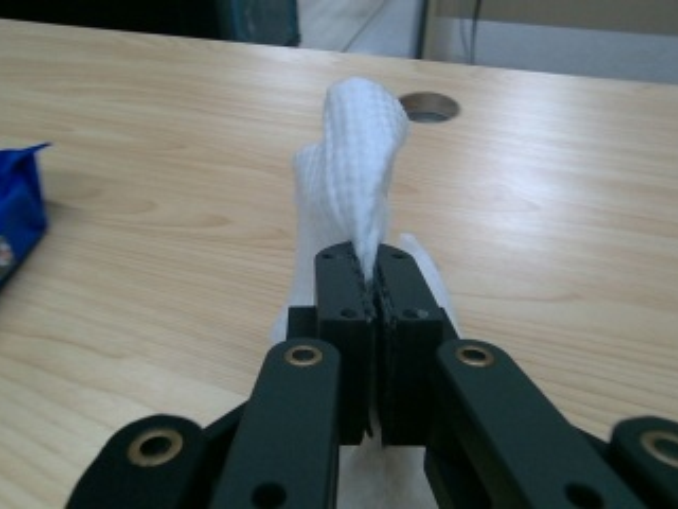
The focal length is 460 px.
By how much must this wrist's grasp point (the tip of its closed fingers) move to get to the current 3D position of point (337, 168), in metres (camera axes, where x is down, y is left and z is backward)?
(-0.032, 0.005, -0.024)

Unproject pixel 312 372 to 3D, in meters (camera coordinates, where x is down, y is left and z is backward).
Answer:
(0.017, 0.004, -0.067)

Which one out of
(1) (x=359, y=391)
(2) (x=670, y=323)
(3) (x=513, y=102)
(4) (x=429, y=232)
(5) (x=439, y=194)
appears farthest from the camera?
(3) (x=513, y=102)

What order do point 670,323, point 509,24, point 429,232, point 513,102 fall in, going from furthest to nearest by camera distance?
point 509,24 → point 513,102 → point 429,232 → point 670,323

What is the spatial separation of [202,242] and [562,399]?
185mm

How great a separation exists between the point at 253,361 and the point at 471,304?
102 millimetres

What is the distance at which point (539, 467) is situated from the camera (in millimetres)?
50

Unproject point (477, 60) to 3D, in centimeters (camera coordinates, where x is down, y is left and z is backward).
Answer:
(-63.0, -44.9, -150.7)

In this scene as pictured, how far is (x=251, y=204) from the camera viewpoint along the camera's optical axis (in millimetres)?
270

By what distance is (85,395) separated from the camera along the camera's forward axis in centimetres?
18.3

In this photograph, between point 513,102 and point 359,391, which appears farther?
point 513,102

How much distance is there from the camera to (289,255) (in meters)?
0.24

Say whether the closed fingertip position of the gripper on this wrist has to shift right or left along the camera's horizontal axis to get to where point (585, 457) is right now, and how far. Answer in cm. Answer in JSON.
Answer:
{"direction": "right", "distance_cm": 2.3}

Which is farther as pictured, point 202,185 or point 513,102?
point 513,102

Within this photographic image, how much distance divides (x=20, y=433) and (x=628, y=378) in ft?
0.79

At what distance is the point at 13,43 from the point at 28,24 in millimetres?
61

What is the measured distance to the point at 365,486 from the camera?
0.515ft

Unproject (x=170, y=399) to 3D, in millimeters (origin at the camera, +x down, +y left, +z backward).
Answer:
(58, 68, -182)

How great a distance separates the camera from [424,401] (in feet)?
0.27

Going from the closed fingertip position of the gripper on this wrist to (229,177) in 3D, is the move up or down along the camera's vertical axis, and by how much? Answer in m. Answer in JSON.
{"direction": "up", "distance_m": 0.056}

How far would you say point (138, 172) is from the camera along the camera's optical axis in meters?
0.30

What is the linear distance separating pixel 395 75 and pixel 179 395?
0.32m

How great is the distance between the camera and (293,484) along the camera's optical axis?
0.05 meters

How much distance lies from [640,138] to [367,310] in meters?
0.31

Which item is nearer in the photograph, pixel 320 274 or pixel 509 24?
pixel 320 274

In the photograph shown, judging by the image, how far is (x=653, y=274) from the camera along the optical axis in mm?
226

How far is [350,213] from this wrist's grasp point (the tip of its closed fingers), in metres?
0.02
